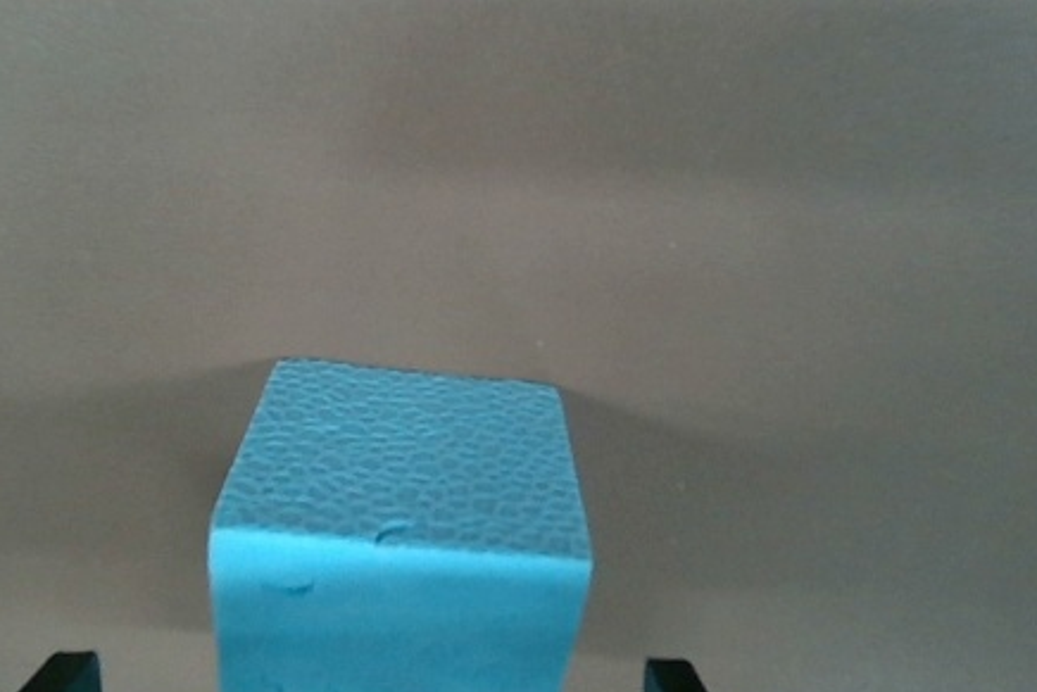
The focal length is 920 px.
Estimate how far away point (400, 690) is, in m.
0.15
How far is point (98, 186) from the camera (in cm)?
17.9
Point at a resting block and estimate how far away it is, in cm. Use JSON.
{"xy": [400, 560], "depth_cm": 14.2}
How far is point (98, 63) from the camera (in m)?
0.17
